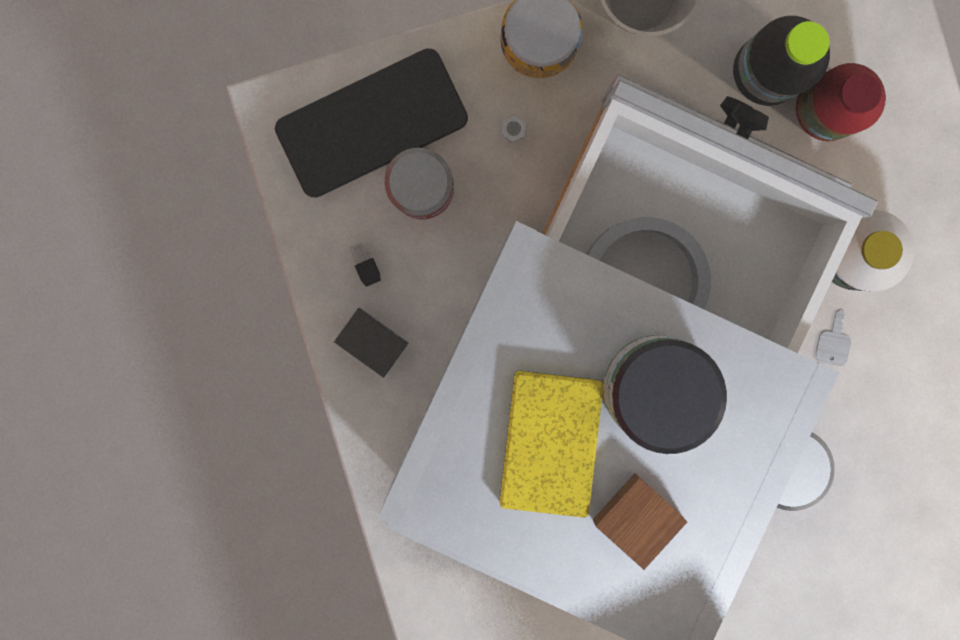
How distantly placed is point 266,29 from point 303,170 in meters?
0.910

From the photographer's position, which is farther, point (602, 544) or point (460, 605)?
point (460, 605)

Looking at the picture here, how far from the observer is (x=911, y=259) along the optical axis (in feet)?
5.881

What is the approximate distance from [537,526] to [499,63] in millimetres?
487

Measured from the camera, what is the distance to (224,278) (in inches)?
108.80

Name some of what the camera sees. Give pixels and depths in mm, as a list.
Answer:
- block (371, 342): 1862 mm
- nut (519, 122): 1881 mm

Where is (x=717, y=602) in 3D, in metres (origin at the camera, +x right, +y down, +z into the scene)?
(0.164, 0.195, 1.561)

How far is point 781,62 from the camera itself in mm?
1715

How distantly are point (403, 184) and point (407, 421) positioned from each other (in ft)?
0.772

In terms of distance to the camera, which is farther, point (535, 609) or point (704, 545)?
point (535, 609)

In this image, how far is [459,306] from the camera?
189.5 centimetres

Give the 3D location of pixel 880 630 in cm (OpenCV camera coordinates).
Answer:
(33.7, 26.1, 190.1)

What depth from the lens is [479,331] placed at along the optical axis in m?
1.557

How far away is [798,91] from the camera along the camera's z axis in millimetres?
1752

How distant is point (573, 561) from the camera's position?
1561 mm

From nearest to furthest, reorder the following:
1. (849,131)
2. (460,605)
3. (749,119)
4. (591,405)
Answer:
(591,405), (749,119), (849,131), (460,605)

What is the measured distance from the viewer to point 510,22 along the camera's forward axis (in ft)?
5.886

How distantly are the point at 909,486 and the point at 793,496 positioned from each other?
16.7 cm
